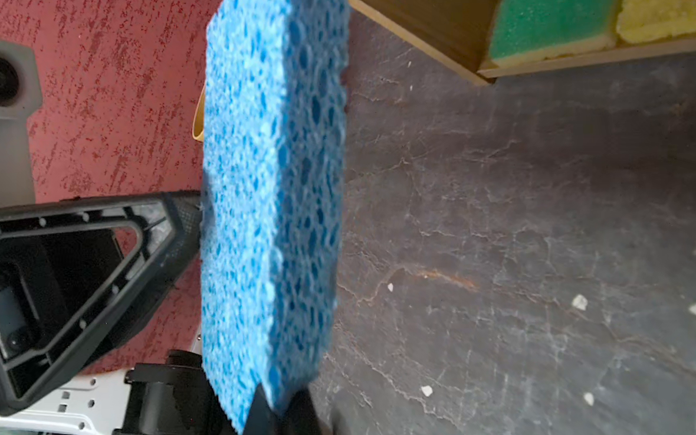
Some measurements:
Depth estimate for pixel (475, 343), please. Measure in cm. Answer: 28.7 cm
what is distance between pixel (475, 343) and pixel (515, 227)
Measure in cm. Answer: 7.5 cm
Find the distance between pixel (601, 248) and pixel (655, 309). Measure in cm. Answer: 3.5 cm
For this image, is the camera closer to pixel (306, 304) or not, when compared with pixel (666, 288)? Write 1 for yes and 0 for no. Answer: 1
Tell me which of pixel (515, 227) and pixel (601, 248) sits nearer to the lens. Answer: pixel (601, 248)
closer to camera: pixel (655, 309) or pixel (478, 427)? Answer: pixel (655, 309)
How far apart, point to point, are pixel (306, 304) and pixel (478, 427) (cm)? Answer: 22.9 cm
